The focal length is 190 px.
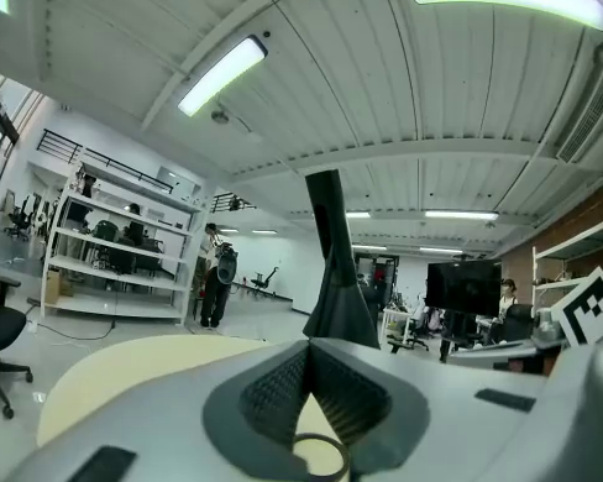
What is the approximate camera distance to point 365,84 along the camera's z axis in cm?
142.9

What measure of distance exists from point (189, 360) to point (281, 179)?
3.479 m

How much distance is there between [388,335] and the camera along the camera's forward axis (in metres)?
4.263

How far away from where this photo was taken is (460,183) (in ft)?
7.744

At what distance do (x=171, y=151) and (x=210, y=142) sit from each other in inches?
30.12

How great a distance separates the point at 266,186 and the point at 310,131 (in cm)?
199.0

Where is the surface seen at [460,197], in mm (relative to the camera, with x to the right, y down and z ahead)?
(2811, -810, 2680)

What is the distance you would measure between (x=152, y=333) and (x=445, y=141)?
14.083 feet

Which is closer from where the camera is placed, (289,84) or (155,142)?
(289,84)

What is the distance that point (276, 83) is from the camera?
160.3cm

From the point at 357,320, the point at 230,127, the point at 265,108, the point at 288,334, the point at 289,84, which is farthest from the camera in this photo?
the point at 288,334

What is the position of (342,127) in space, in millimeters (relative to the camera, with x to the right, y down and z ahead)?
(490, -1380, 2059)

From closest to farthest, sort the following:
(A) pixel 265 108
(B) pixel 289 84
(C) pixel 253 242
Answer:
(B) pixel 289 84
(A) pixel 265 108
(C) pixel 253 242

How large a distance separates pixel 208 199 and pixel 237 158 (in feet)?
2.932

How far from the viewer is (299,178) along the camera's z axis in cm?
346.1

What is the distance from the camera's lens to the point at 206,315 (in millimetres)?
2769

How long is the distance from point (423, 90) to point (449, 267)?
244.0 cm

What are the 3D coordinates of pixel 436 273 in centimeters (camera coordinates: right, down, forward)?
(221.8, 52.8, 263.3)

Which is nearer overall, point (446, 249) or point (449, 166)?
point (449, 166)

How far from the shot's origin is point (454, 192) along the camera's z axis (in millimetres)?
2613

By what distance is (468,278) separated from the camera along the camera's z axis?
203.0 cm

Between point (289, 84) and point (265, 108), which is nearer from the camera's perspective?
point (289, 84)

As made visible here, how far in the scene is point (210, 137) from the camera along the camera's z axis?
2.626 m
